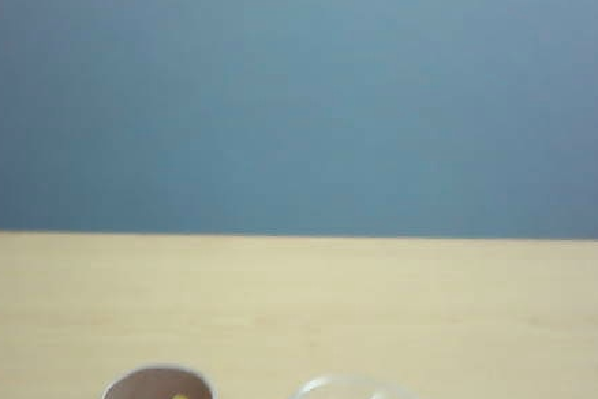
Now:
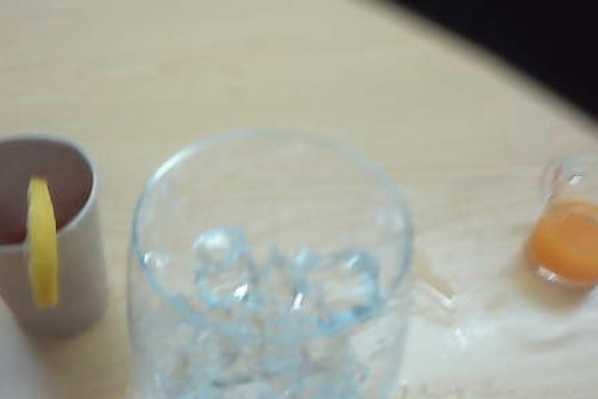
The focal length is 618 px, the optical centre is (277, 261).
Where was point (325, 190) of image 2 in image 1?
out of view
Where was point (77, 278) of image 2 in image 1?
out of view
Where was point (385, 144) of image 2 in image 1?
out of view
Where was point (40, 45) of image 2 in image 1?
[167, 302]
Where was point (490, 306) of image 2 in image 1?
out of view
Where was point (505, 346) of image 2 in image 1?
out of view
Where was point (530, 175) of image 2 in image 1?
out of view
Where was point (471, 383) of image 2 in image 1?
out of view
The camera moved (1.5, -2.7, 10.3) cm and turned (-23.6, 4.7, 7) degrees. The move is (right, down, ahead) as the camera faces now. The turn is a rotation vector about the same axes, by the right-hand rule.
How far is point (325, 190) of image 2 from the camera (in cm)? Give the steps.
Same point in image 1: out of view, so can't triangulate
Estimated depth ≈ 42.9 cm
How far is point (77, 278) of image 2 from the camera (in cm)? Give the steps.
Same point in image 1: out of view, so can't triangulate
Estimated depth ≈ 31.0 cm
